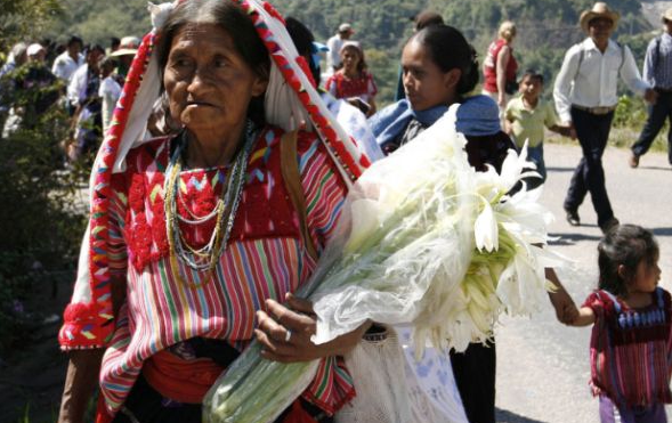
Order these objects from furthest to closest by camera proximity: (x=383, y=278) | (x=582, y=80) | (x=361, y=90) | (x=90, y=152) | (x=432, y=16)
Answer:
(x=361, y=90)
(x=582, y=80)
(x=90, y=152)
(x=432, y=16)
(x=383, y=278)

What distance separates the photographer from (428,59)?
4.12 m

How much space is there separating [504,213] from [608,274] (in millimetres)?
1807

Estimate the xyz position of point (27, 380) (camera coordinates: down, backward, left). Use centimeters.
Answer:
(102, -621, 187)

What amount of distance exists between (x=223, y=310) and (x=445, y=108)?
6.06ft

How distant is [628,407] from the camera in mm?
4105

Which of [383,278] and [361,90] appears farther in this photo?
[361,90]

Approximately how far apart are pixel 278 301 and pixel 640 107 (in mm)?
19922

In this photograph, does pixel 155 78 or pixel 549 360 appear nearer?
pixel 155 78

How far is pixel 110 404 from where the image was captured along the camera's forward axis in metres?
2.73

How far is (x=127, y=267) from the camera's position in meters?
2.78

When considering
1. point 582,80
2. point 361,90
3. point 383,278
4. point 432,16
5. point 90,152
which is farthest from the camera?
point 361,90

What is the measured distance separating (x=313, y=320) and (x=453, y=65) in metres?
1.94

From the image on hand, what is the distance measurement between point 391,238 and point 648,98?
9.07 meters

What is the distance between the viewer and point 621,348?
4.10 meters

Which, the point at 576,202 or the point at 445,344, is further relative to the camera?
the point at 576,202

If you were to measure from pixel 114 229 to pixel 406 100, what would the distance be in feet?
6.02

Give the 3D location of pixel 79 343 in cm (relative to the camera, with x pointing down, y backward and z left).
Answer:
(35, -269, 67)

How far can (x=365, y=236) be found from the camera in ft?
8.53

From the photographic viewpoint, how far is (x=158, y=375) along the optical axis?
2.67 metres

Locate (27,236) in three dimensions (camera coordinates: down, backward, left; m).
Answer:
(0.18, -7.15, 2.15)

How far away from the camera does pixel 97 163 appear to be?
9.06 ft

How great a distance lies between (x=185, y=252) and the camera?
2.61m
